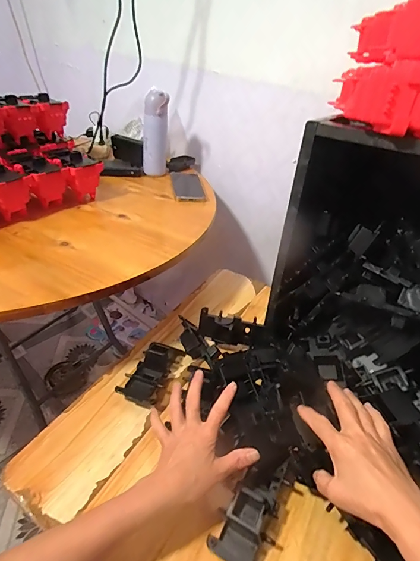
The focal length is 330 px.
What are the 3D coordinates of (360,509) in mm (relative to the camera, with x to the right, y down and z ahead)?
(141, 214, 338)

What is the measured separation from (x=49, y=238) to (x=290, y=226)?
0.44 metres

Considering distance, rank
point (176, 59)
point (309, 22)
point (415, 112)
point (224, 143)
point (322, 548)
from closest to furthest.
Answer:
1. point (415, 112)
2. point (322, 548)
3. point (309, 22)
4. point (224, 143)
5. point (176, 59)

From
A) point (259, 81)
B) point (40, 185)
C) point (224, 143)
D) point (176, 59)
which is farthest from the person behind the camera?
point (176, 59)

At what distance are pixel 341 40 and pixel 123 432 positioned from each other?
908 millimetres

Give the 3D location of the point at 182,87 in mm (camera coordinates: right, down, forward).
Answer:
(-87, -604, 1000)

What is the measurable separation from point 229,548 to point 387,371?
0.31 metres

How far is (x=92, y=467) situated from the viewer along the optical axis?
1.603 ft

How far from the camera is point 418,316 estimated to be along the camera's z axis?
1.573 feet

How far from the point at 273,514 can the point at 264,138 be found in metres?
0.83

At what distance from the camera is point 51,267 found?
1.816 ft

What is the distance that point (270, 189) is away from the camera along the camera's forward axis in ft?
3.17

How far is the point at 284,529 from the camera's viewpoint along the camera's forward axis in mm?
453

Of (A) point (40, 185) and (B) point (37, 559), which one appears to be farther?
(A) point (40, 185)

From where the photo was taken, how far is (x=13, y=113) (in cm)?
70.0

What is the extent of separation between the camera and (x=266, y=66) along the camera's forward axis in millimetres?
838

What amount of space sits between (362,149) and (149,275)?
454mm

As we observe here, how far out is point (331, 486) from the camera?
0.36m

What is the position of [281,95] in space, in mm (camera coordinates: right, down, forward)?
(184, -482, 845)

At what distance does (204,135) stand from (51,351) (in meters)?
1.00

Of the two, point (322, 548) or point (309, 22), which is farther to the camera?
point (309, 22)

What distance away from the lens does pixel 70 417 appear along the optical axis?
545 millimetres

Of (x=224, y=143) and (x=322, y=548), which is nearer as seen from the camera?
(x=322, y=548)
